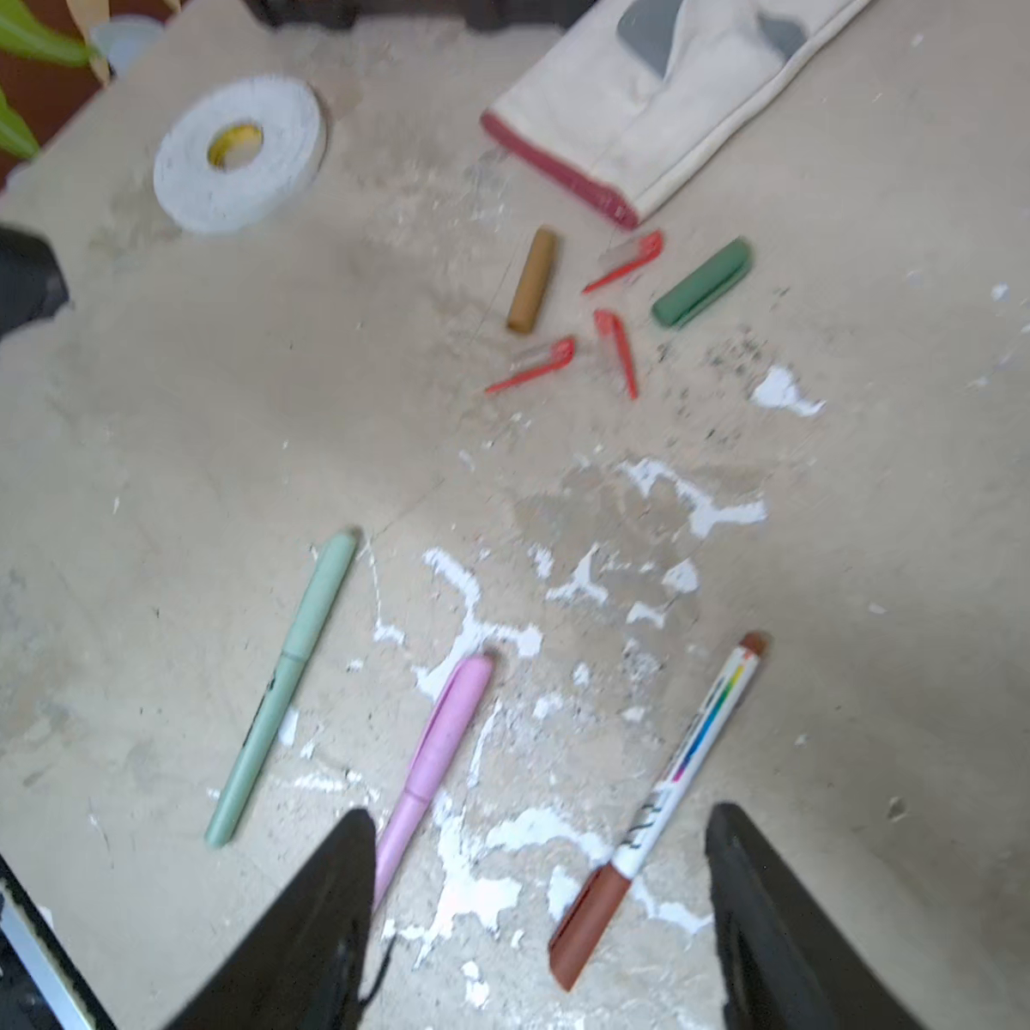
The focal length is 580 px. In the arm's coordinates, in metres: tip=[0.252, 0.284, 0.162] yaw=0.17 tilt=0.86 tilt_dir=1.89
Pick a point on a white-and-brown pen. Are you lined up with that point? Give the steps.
White-and-brown pen: pixel (686, 757)
Spot straight below the gripper: (602, 799)
Error right in the picture ≈ 0.034 m
Error up in the picture ≈ 0.015 m
Picture right, in the arm's axes = (cos(yaw), sin(yaw)) = (cos(0.17), sin(0.17)) = (0.986, 0.169)
Picture up, in the arm's axes = (-sin(yaw), cos(yaw)) = (-0.169, 0.986)
Move = error right × picture right + error up × picture up = 0.034 × (0.986, 0.169) + 0.015 × (-0.169, 0.986) = (0.031, 0.021) m
New position = tip + move = (0.252, 0.284) + (0.031, 0.021) = (0.283, 0.305) m
Length of the move = √(0.031² + 0.021²) = 0.037 m
Lined up (within 0.02 m)? 0.037 ≥ 0.02, so no
